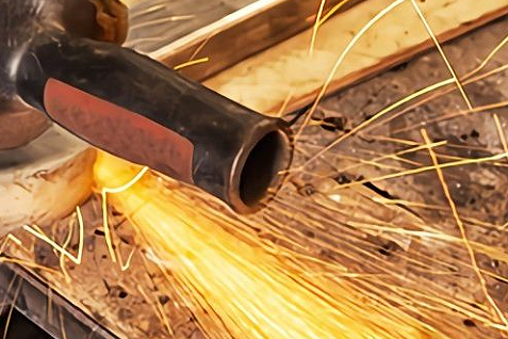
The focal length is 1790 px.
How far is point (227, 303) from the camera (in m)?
0.953
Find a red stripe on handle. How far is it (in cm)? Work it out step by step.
Location: (118, 130)
Edge pixels: (44, 94), (192, 165)
Size in pixels = sqrt((192 - 44)**2 + (165 - 94)**2) = 164 px
Actual size ~ 6.4 cm
Depth = focal length * actual size / size in pixels = 1790 * 6.4 / 164 = 69.9 cm
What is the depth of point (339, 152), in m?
1.027
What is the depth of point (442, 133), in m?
1.017
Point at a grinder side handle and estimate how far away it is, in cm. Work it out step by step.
Location: (154, 118)
Edge pixels: (21, 57), (282, 175)
Size in pixels = sqrt((282 - 21)**2 + (175 - 57)**2) = 286 px
Actual size ~ 10.9 cm
Depth = focal length * actual size / size in pixels = 1790 * 10.9 / 286 = 68.2 cm
